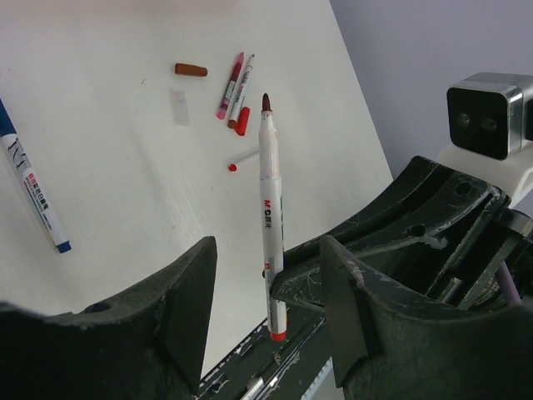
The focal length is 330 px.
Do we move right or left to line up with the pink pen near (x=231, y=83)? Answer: left
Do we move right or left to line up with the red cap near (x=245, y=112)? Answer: left
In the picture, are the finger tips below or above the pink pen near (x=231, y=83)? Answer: below
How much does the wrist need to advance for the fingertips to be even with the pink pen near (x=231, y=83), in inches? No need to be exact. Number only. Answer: 12
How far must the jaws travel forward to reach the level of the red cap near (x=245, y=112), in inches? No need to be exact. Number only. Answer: 11
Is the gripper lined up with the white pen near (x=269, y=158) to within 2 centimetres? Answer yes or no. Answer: no
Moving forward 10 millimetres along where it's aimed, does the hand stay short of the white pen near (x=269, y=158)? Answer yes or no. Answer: yes
